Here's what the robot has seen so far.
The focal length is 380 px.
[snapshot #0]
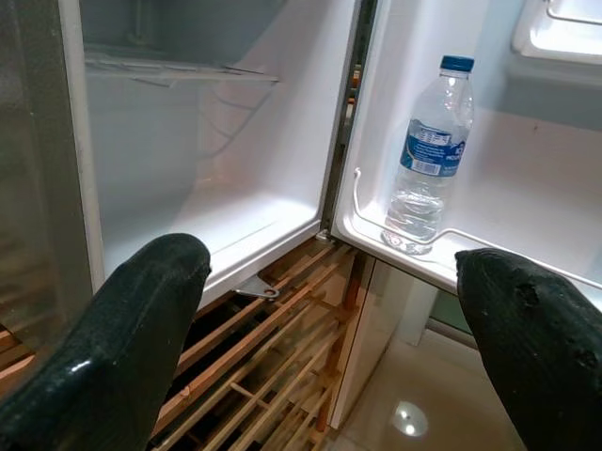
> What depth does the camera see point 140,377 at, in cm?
6.5 cm
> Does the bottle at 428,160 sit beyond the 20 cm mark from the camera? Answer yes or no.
yes
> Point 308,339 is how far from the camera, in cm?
63.8 cm
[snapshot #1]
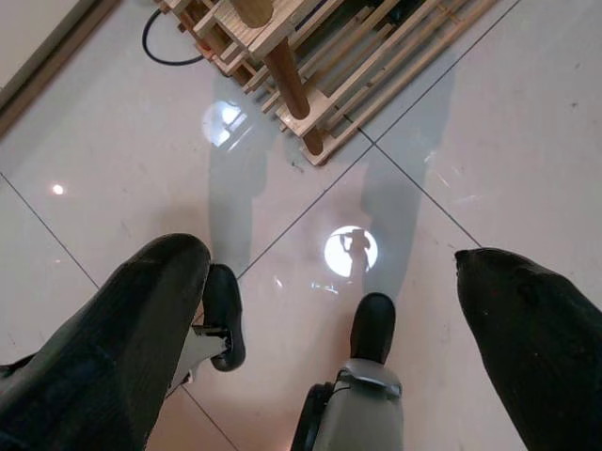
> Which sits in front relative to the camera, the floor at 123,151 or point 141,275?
point 141,275
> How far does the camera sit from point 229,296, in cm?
66.9 cm
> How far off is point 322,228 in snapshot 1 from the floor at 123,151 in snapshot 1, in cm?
42.4 cm
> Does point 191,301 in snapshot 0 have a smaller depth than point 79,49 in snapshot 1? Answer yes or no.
yes
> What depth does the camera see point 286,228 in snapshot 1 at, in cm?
68.9 cm
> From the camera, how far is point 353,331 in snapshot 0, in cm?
77.1 cm
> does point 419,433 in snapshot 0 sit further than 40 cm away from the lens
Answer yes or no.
yes
